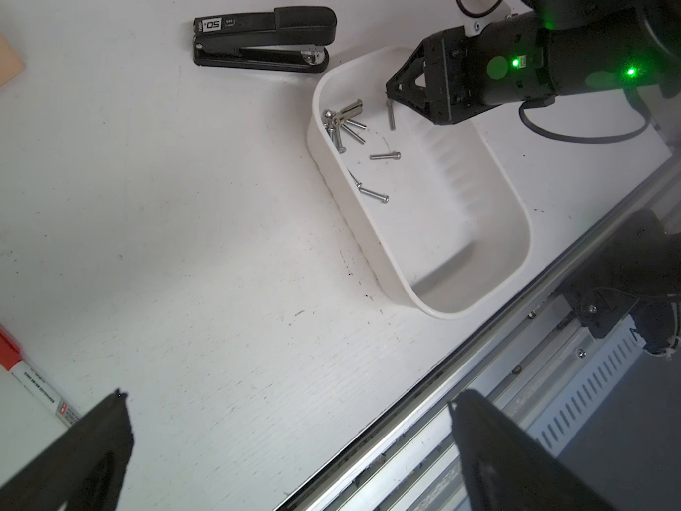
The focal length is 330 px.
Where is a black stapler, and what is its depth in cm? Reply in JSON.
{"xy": [279, 40], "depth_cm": 35.1}
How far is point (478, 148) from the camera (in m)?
0.353
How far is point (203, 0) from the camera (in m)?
0.381
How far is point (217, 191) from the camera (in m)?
0.334
